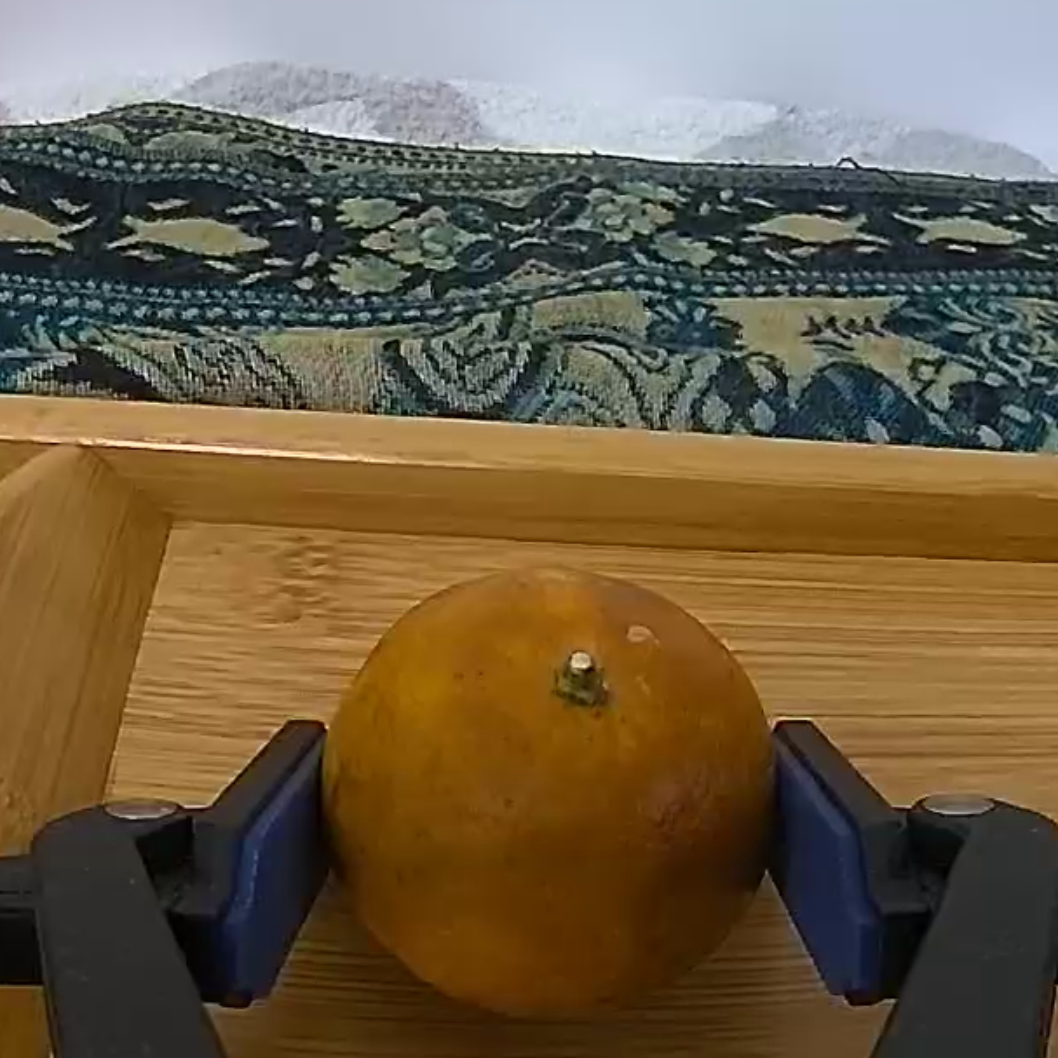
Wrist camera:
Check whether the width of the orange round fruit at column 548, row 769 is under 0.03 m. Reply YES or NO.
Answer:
NO
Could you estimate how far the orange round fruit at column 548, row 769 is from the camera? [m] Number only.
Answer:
0.121
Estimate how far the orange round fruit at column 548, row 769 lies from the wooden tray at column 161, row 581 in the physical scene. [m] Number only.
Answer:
0.100
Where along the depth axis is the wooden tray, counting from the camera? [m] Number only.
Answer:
0.199
